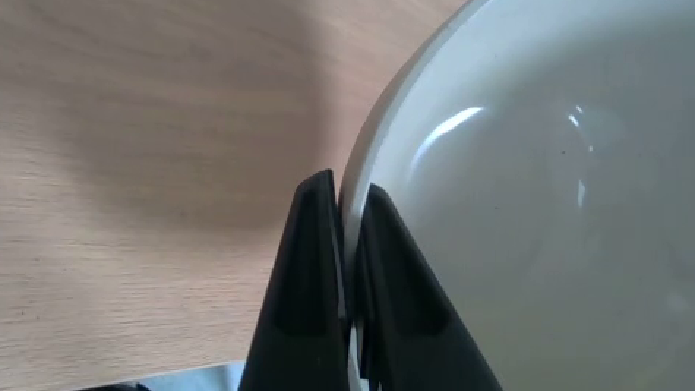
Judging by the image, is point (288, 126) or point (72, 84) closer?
point (72, 84)

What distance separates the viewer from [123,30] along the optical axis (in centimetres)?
15.4

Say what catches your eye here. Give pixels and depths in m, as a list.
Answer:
- cream bowl (571, 210): 0.171 m

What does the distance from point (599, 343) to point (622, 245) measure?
34 millimetres

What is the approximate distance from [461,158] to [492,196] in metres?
0.02

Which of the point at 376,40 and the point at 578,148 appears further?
the point at 376,40

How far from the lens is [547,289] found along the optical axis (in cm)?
17.1

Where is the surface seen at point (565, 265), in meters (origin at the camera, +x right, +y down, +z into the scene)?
(0.075, 0.025, 0.172)

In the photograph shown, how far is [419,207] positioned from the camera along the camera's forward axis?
0.513 feet

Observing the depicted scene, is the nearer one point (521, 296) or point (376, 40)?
point (521, 296)

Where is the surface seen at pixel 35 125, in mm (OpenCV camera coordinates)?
(-98, -22, 142)

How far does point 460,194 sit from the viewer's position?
161 millimetres

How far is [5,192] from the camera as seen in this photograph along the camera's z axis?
0.14 metres

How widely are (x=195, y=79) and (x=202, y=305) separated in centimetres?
8.8

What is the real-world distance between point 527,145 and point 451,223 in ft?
0.12

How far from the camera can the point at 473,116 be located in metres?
0.16

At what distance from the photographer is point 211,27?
16.1 centimetres

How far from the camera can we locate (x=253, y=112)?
0.18m
